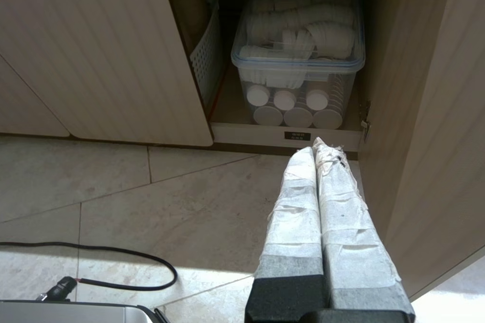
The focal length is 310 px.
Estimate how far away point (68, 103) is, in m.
0.782
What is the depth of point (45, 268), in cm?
73.4
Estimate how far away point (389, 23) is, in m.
0.588
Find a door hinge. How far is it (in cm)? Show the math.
Position in the image: (363, 106)
Endpoints: (364, 103), (365, 142)
Size in pixels = sqrt((365 - 364)^2 + (142 - 103)^2) = 39 px
True size: about 9.9 cm
Distance = focal length * true size / size in pixels = 310 * 9.9 / 39 = 78.7 cm
